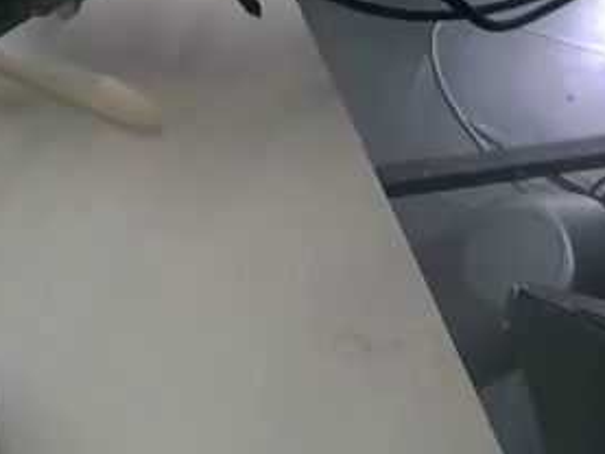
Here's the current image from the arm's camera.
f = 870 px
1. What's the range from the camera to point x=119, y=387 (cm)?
Roughly 27.3 cm.
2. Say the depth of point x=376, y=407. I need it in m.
Roughly 0.287 m.
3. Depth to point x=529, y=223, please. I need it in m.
Roughly 0.533 m.
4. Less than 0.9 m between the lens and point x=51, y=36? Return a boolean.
True
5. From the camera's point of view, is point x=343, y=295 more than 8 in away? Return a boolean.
True
